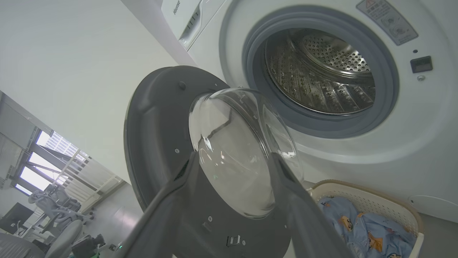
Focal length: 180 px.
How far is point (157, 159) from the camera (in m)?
0.238
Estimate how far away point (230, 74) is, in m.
0.527
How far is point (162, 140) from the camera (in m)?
0.251
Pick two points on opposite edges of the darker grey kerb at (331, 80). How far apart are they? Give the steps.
True span ≈ 30.2 cm
Endpoints: (268, 15), (376, 126)
Span in pixels = √((376 − 268)² + (126 − 15)²) = 155 px
